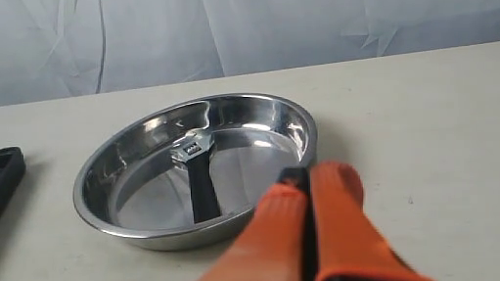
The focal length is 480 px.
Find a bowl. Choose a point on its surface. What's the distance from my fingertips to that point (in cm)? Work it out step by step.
Where the fingertips would meet: at (309, 201), depth ≈ 12.0 cm
Bowl: at (108, 205), depth ≈ 46.1 cm
Forward = object depth - fingertip depth = 46.1 - 12.0 = 34.1 cm
Right of the fingertips ≈ -19.3 cm
Down from the fingertips ≈ 9.3 cm
Distance = √(forward² + right² + down²) = √(34.1² + (-19.3)² + 9.3²) = 40.3 cm
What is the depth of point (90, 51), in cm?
81.5
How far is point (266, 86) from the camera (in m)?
0.663
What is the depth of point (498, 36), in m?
0.750
